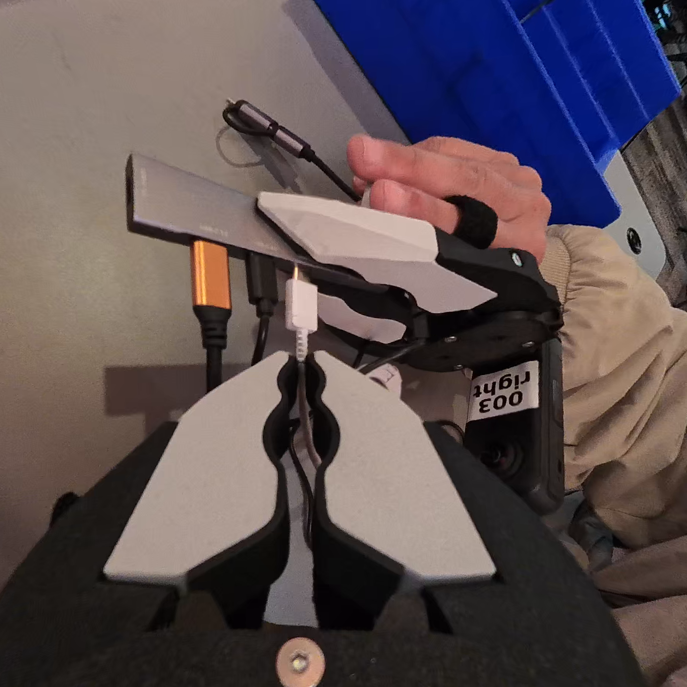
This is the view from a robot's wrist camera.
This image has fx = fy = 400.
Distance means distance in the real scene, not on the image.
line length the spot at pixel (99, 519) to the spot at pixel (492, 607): 66 millimeters
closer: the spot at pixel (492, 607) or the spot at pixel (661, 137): The spot at pixel (492, 607)
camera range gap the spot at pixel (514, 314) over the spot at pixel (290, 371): 73 millimeters
